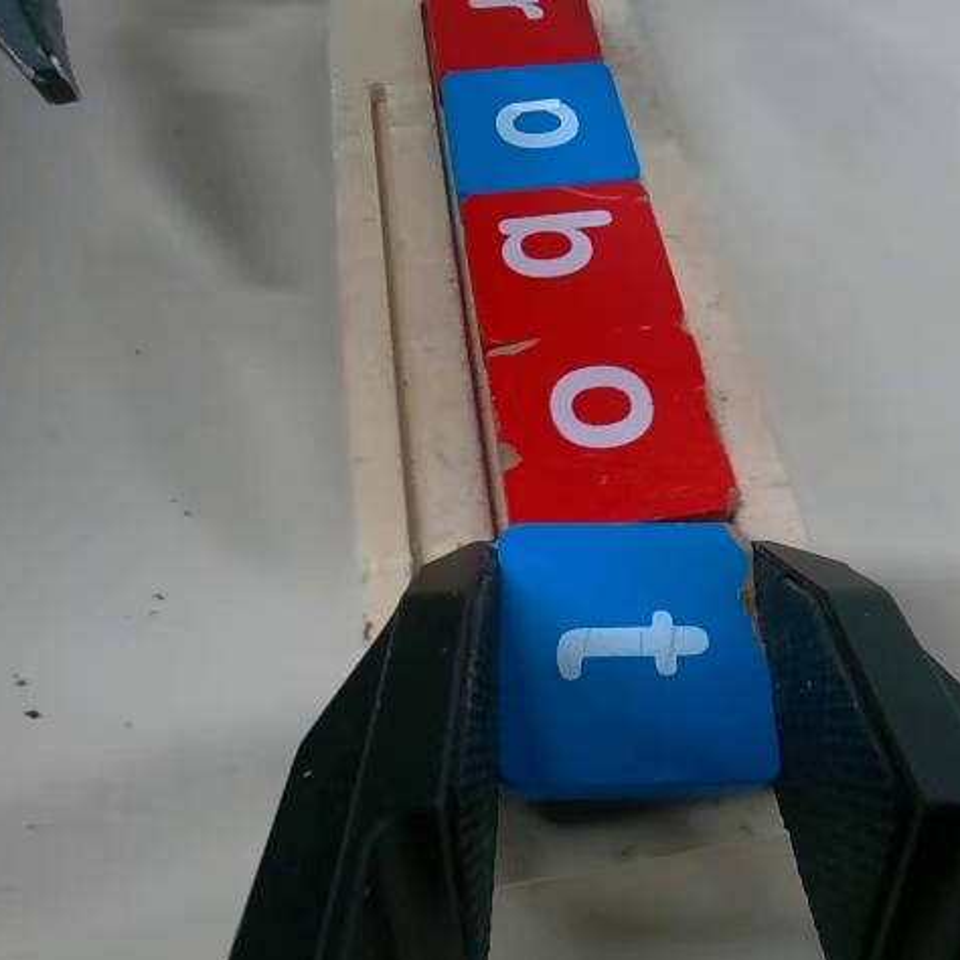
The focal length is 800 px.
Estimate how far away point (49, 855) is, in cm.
8.8
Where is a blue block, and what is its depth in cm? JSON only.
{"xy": [634, 683], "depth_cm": 8.3}
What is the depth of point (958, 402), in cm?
11.9
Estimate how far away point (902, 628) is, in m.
0.07
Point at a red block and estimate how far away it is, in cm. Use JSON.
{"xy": [608, 436], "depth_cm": 10.1}
